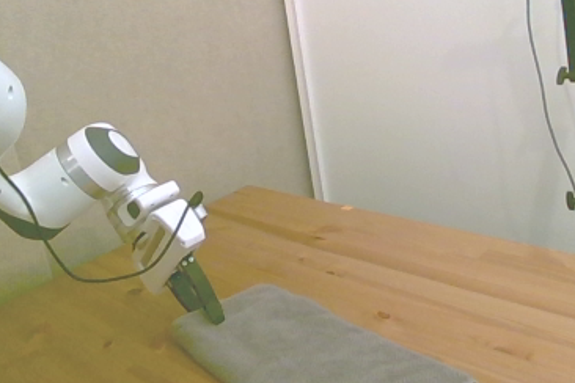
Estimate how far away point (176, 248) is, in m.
0.853
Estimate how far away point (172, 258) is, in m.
0.872
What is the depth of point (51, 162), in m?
0.826
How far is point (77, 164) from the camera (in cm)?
81.8
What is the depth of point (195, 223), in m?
0.853
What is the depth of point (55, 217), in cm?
82.8
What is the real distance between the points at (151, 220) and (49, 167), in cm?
15.0
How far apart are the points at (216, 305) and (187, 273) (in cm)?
5.9
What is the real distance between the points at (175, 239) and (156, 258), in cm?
8.6
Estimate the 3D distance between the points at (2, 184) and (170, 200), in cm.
21.1
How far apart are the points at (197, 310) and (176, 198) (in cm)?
17.2
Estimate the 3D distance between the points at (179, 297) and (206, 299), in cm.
6.6
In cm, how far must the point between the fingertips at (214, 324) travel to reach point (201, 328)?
2.3
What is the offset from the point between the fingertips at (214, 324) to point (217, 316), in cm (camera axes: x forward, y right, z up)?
-2.1, 0.9, 1.8
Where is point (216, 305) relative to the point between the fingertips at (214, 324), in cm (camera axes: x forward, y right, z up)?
-1.5, 0.5, 3.2
